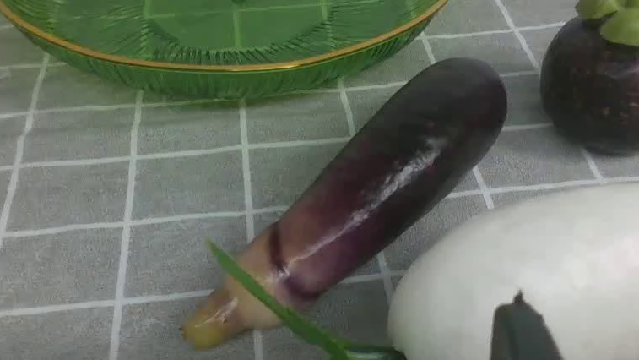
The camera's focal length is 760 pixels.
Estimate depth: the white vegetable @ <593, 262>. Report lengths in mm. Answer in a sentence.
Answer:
I'd say 217 mm.
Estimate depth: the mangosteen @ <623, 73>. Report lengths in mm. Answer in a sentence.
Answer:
I'd say 300 mm.
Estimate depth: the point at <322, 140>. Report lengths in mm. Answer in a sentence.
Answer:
I'd say 339 mm.
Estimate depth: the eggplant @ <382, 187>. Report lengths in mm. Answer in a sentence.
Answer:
I'd say 273 mm.
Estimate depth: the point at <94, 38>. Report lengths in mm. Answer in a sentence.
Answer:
I'd say 395 mm.
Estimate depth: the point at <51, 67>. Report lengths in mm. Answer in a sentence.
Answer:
I'd say 383 mm.
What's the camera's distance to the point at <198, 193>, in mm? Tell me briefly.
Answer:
315 mm.
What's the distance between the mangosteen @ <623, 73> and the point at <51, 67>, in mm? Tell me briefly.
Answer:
About 266 mm, straight-line.
